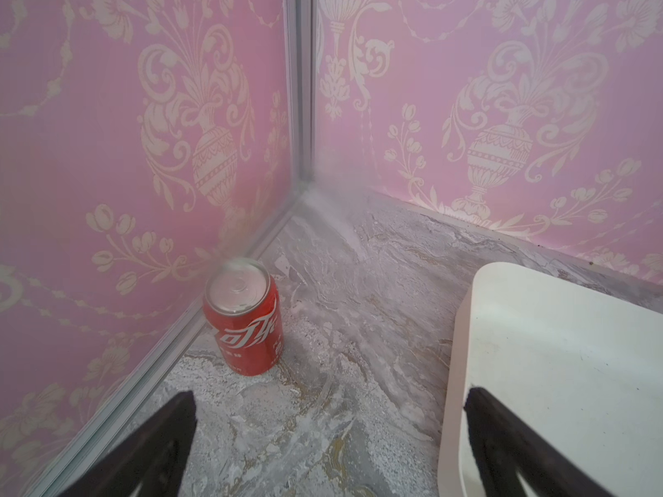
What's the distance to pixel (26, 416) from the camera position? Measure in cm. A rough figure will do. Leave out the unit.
24

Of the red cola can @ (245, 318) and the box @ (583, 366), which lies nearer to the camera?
red cola can

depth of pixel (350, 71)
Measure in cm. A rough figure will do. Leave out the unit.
43

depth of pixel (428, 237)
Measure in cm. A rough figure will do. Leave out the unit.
45

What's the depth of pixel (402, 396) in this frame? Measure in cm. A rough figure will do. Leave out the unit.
30

